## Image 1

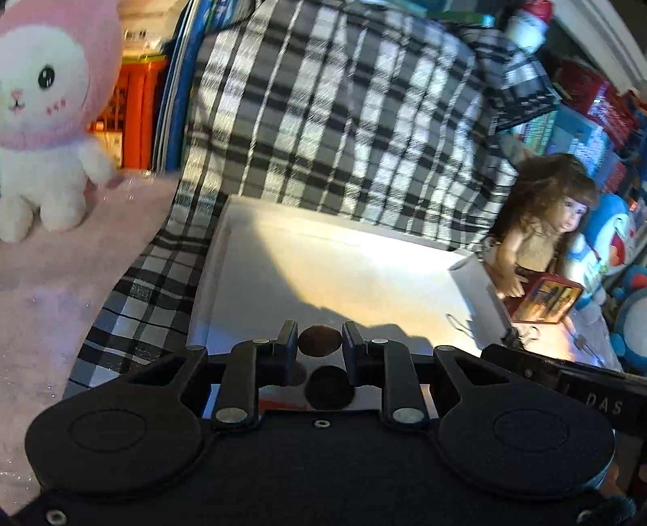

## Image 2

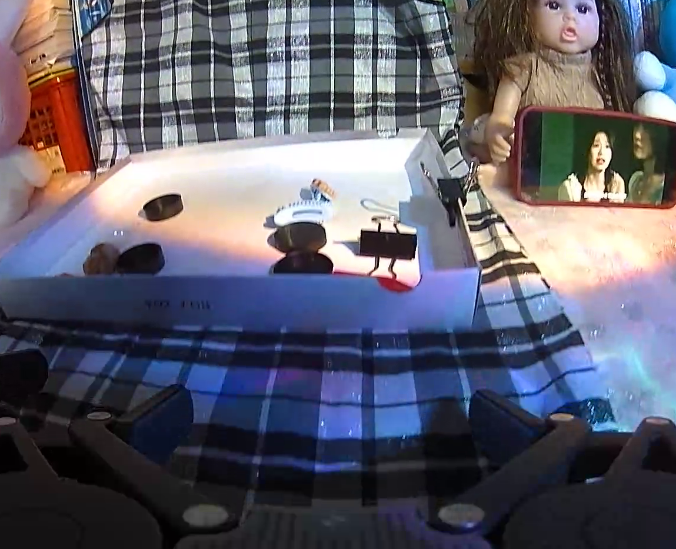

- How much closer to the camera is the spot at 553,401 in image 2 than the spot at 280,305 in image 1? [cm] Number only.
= 7.9
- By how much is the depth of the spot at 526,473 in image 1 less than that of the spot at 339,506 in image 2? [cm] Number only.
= 10.3
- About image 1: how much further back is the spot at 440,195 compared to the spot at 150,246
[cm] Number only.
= 11.5
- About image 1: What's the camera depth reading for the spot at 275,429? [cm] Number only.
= 5.6
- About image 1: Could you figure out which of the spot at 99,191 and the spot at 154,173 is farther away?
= spot at 154,173
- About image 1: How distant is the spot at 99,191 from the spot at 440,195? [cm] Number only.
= 40.2
